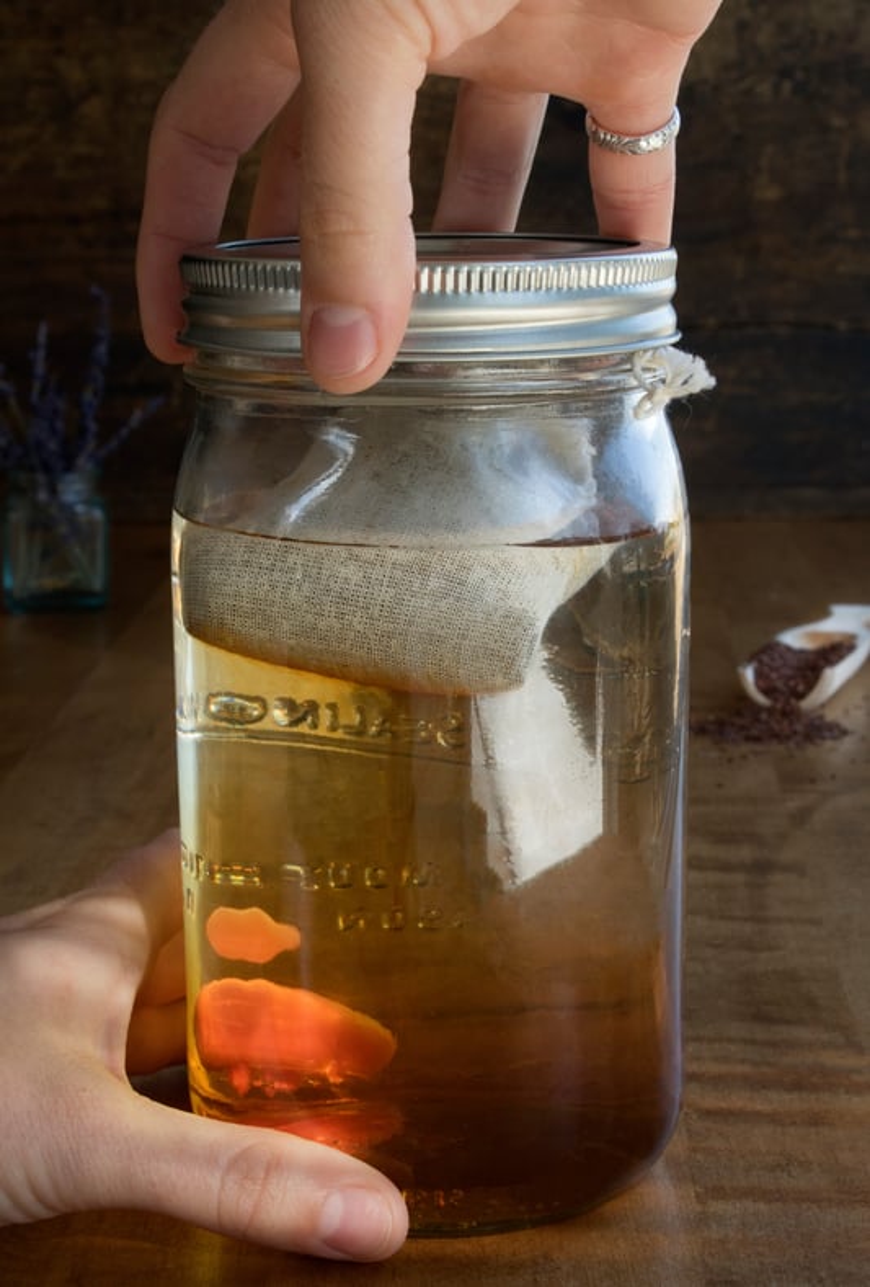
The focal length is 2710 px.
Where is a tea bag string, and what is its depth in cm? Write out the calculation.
Position in the image: (668, 378)
Edge pixels: (640, 386), (705, 366)
Size in the image = sqrt((705 - 640)^2 + (386 - 366)^2) = 68 px
Real size: about 1.3 cm
Distance from the camera = focal length * real size / size in the image = 2710 * 1.3 / 68 = 51.8 cm
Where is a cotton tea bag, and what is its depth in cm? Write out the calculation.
Position in the image: (400, 556)
Edge pixels: (185, 598), (593, 520)
Size in the image = sqrt((593 - 185)^2 + (598 - 520)^2) = 415 px
Real size: about 7.6 cm
Distance from the camera = focal length * real size / size in the image = 2710 * 7.6 / 415 = 49.6 cm
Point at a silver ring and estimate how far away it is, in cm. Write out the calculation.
Position in the image: (634, 139)
Edge pixels: (590, 138), (676, 136)
Size in the image = sqrt((676 - 590)^2 + (138 - 136)^2) = 86 px
Real size: about 1.8 cm
Distance from the camera = focal length * real size / size in the image = 2710 * 1.8 / 86 = 56.7 cm
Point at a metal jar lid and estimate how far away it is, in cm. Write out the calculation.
Position in the image: (451, 298)
Edge pixels: (186, 298), (671, 298)
Size in the image = 671 - 186 = 485 px
Real size: about 8.5 cm
Distance from the camera = focal length * real size / size in the image = 2710 * 8.5 / 485 = 47.5 cm
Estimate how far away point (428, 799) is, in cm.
49.9
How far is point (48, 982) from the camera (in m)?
0.509
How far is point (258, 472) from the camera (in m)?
0.501
